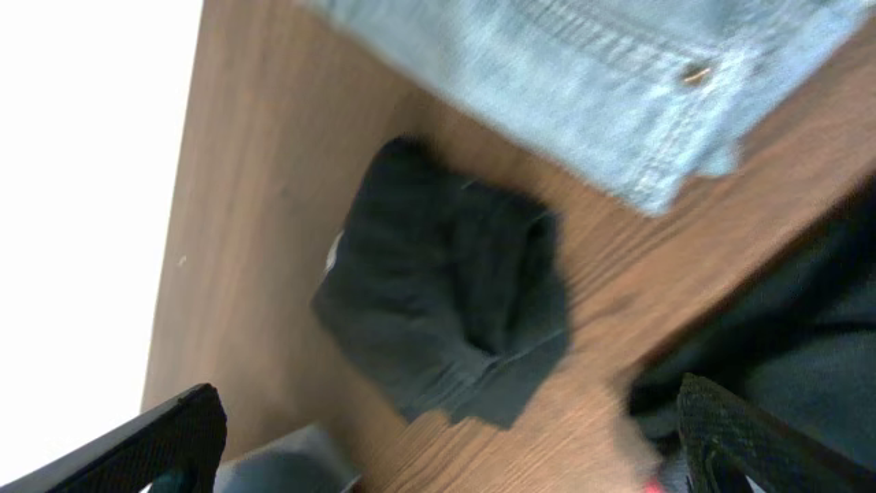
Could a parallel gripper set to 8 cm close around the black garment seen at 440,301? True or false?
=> False
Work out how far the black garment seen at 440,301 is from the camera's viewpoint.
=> In camera coordinates, the black garment seen at 440,301 has a depth of 24.2 cm.
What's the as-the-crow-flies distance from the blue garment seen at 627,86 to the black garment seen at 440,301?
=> The straight-line distance between the blue garment seen at 627,86 and the black garment seen at 440,301 is 13.8 cm.
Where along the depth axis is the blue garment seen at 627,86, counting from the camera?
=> Seen from the camera, the blue garment seen at 627,86 lies at a depth of 16.1 cm.
